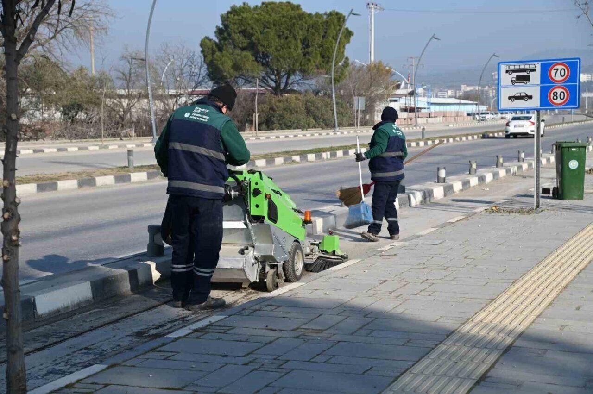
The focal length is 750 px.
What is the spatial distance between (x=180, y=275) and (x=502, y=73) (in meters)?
7.93

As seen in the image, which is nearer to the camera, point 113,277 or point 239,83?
point 113,277

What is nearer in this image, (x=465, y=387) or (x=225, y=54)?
(x=465, y=387)

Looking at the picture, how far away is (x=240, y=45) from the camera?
5775 centimetres

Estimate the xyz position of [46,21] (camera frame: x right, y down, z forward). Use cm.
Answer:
(-1025, -720, 3089)

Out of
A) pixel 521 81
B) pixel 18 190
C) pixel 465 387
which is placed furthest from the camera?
pixel 18 190

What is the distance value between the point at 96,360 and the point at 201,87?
173 ft

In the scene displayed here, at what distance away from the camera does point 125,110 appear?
4434 cm

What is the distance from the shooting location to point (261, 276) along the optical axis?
21.8 ft

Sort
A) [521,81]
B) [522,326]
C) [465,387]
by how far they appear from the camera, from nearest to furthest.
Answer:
[465,387], [522,326], [521,81]

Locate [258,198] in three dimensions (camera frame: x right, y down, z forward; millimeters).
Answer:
(-324, 16, 6461)

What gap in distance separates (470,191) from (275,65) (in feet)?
142

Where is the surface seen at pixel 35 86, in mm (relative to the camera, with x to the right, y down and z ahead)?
(-12867, -5457, 37125)

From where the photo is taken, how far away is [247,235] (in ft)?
21.7

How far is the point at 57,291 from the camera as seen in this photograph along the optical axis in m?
6.06

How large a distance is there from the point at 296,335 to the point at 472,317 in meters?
1.34

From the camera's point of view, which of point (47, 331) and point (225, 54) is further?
point (225, 54)

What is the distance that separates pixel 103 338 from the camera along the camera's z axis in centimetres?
529

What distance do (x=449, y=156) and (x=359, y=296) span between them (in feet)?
74.6

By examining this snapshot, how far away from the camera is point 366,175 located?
19969 mm

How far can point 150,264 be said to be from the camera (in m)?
7.21

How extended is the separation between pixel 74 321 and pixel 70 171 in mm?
13782

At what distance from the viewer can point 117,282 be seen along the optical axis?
6742 mm
